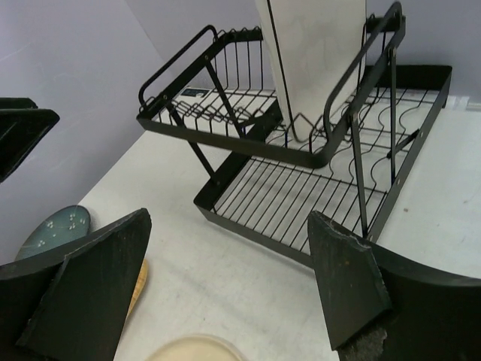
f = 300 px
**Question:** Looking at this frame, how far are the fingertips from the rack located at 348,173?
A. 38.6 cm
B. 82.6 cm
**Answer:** A. 38.6 cm

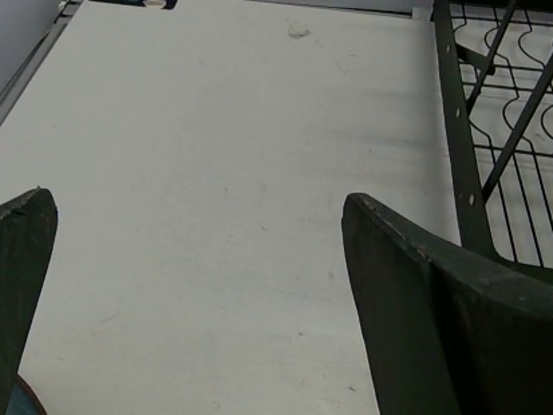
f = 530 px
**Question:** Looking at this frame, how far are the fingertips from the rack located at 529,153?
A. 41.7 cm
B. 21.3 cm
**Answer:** A. 41.7 cm

